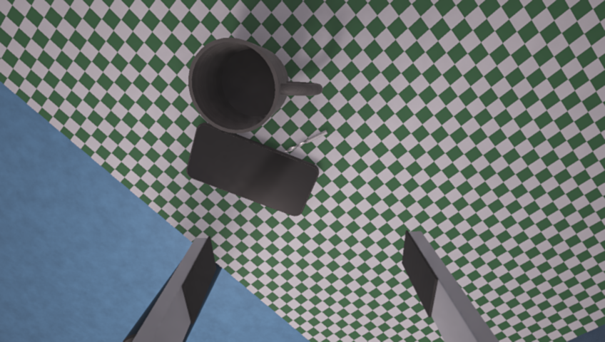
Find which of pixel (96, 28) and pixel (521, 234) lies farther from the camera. pixel (521, 234)
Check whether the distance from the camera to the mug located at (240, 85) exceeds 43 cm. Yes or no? No
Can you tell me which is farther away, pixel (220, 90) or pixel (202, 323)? pixel (202, 323)
